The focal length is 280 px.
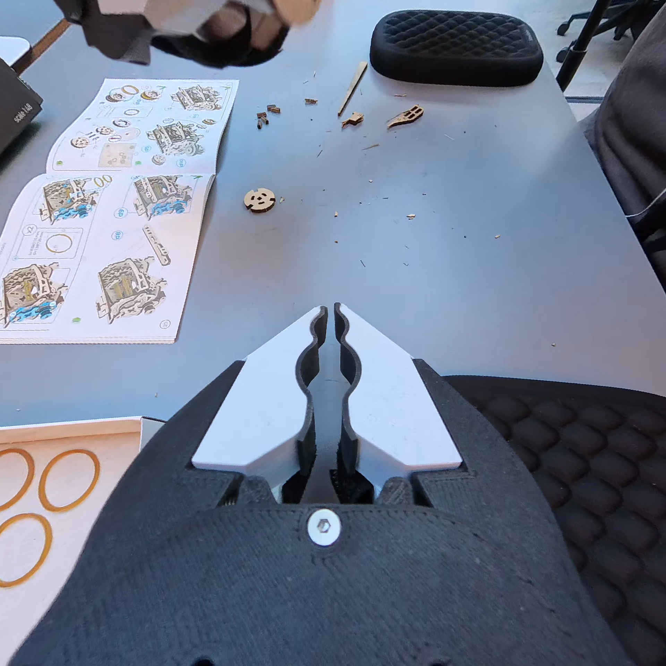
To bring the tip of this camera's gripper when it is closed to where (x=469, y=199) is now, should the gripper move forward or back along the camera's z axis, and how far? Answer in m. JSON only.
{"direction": "forward", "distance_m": 0.074}

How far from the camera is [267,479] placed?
6.8cm

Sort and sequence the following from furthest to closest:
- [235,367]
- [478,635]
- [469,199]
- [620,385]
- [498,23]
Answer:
1. [498,23]
2. [469,199]
3. [620,385]
4. [235,367]
5. [478,635]

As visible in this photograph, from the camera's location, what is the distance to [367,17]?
0.37 meters

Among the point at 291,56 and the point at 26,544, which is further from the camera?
the point at 291,56

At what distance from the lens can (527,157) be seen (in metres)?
0.25

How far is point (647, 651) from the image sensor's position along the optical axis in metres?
0.10

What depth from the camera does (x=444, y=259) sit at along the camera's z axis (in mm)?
201

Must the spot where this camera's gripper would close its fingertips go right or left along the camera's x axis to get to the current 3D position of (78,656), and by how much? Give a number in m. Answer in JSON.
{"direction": "left", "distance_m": 0.034}

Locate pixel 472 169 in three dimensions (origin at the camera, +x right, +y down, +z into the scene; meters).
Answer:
(0.121, -0.142, 0.243)

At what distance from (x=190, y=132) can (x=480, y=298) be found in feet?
0.93

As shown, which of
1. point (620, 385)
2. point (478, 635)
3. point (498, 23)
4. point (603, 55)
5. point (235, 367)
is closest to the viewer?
point (478, 635)

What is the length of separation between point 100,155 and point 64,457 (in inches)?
9.60

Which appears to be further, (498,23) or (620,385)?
(498,23)

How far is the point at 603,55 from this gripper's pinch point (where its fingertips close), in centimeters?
301.4

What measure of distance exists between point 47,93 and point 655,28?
0.55 meters

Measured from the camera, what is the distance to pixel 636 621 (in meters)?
0.10

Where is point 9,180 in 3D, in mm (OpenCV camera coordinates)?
(-268, -127, 232)

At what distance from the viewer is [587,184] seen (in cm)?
23.5

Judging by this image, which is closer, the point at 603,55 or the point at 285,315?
the point at 285,315

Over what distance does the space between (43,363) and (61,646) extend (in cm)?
18.8

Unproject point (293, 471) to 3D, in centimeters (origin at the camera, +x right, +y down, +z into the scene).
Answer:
(-1.1, 3.7, 7.4)

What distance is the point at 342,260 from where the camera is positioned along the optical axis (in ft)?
0.66

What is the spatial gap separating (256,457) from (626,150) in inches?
14.32

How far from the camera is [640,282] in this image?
193 millimetres

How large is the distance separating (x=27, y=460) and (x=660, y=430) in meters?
0.31

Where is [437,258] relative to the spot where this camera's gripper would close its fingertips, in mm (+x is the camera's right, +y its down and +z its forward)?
(76, -39, 49)
